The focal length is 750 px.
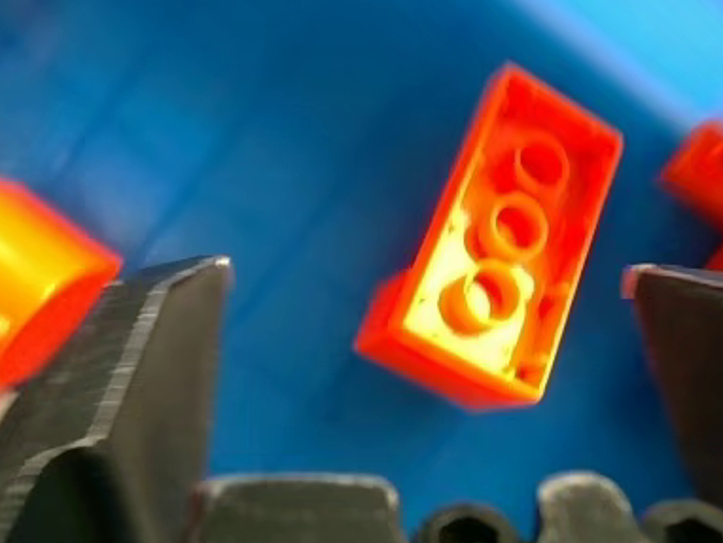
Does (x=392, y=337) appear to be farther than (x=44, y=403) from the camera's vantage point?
Yes

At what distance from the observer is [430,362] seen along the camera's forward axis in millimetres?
143

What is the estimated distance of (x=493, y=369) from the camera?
14.2cm

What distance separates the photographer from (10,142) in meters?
0.164

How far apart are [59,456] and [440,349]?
0.089 meters

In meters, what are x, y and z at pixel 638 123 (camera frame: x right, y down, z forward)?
(0.062, -0.033, 0.164)

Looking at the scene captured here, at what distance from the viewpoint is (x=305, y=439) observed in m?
0.164

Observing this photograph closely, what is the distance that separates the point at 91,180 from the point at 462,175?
0.081 meters

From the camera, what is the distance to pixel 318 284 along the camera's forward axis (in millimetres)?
165

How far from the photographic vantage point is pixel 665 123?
0.164 meters

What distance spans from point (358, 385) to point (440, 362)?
30 mm

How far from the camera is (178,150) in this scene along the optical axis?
16.6 cm

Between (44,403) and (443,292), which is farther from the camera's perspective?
(443,292)

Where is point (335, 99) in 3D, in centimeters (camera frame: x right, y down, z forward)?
(-0.6, -3.8, 16.5)

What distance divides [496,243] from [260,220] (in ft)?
0.176

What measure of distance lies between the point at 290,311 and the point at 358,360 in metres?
0.019

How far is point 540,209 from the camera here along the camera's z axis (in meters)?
0.150

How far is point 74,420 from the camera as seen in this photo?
0.204ft

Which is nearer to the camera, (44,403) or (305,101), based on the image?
(44,403)

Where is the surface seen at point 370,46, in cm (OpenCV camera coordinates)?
(0.2, -5.0, 16.4)

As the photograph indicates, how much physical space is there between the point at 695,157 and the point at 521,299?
5.2 centimetres
